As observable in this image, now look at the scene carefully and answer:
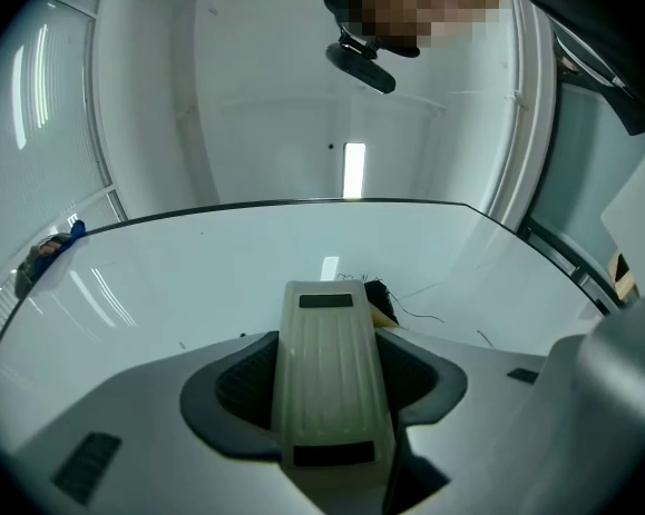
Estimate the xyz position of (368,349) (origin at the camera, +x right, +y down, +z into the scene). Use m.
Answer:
(0.028, 0.058, 0.095)

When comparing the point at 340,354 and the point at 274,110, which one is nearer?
the point at 340,354

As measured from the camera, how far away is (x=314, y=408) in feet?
0.242

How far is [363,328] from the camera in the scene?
101mm

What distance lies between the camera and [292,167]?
1587 mm

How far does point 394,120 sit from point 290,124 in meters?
1.060

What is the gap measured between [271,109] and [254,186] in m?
0.775

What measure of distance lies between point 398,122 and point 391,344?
2073mm

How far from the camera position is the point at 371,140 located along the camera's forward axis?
1.469m

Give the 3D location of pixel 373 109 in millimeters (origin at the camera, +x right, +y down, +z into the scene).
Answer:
(499, -1432, 1266)

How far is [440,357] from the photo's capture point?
6.9 cm

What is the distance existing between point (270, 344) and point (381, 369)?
6.8cm

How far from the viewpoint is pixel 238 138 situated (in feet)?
4.238

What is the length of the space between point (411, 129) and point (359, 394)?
220.7 cm

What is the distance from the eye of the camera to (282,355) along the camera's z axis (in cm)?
9.2

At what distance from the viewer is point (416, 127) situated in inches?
55.71

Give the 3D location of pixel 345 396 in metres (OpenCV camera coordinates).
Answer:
(0.013, 0.078, 0.079)

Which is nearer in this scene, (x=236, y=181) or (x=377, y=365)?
(x=377, y=365)

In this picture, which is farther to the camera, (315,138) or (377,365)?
(315,138)

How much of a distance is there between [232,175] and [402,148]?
184.3 centimetres

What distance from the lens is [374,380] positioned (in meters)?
0.084
